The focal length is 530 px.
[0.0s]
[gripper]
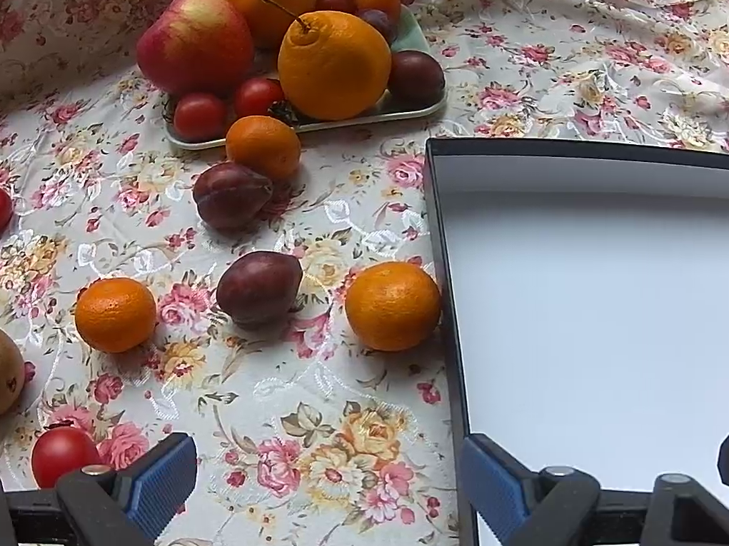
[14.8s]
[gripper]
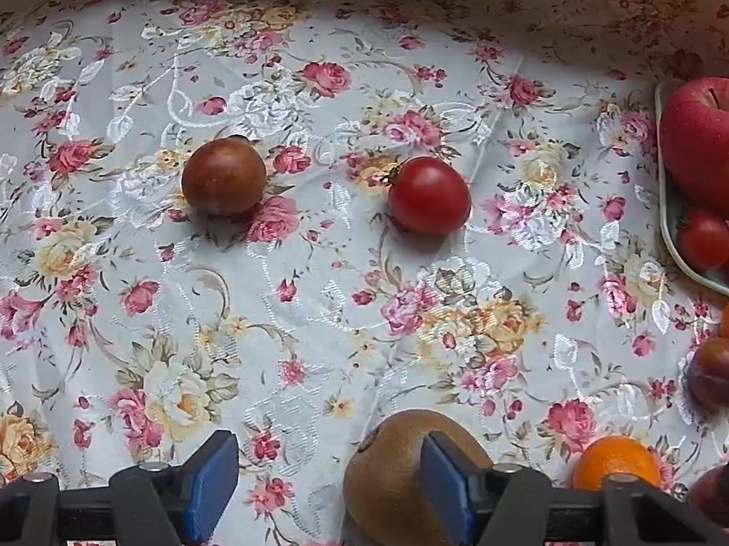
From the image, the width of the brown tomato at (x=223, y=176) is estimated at 3.5 centimeters.
